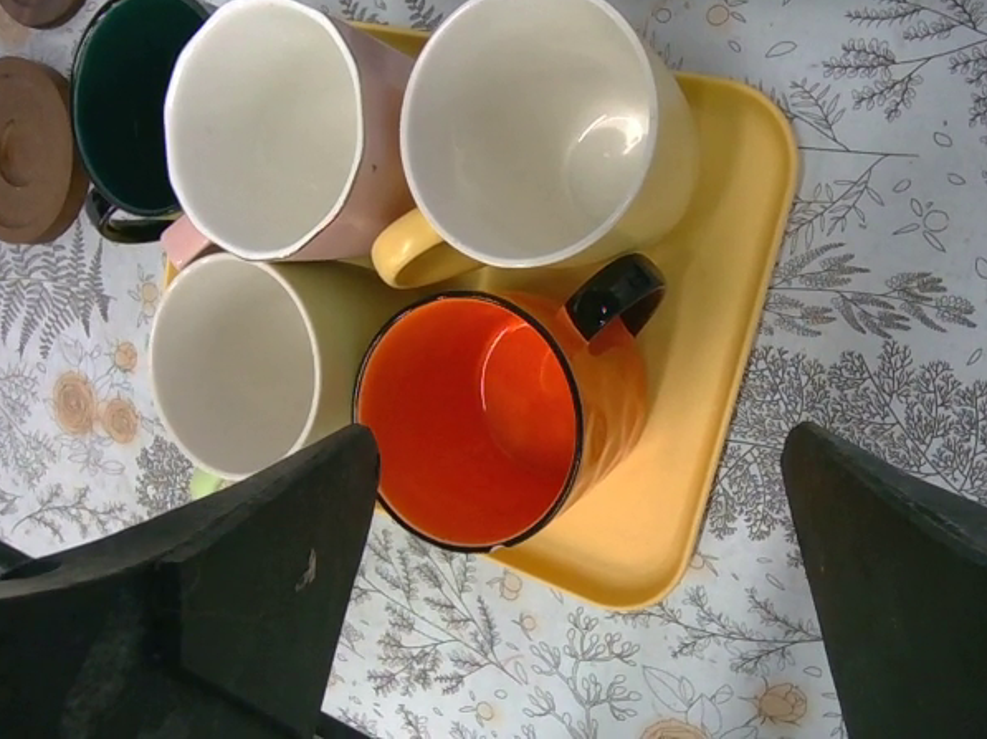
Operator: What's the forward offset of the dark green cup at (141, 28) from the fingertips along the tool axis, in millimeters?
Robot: 201 mm
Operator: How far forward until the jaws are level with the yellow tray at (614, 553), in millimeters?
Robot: 51 mm
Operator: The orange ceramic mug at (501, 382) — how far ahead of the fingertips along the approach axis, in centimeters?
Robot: 11.0 cm
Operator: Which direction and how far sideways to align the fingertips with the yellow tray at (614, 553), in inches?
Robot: right: 0.6 in
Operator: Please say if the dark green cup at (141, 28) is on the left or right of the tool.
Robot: left
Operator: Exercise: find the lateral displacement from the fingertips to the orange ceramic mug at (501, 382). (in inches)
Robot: left: 1.4 in
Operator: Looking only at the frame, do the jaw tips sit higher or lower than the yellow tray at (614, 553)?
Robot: higher
